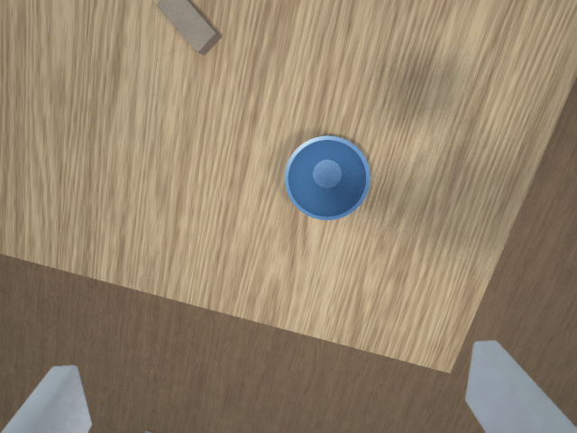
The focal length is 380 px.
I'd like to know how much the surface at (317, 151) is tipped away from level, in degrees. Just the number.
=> 50
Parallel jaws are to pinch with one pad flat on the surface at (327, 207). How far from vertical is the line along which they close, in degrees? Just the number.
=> 55
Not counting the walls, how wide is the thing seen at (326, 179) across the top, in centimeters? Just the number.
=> 7.9
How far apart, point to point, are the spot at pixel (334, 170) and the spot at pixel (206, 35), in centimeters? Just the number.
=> 18.8
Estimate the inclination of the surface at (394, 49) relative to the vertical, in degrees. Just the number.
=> 90
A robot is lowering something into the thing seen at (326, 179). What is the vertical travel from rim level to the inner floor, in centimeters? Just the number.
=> 3.3
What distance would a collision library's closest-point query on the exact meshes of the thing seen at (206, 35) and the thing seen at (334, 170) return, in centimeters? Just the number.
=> 13.8
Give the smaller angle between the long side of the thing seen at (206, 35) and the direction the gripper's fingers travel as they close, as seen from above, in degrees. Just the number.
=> 50
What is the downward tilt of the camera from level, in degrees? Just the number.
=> 73
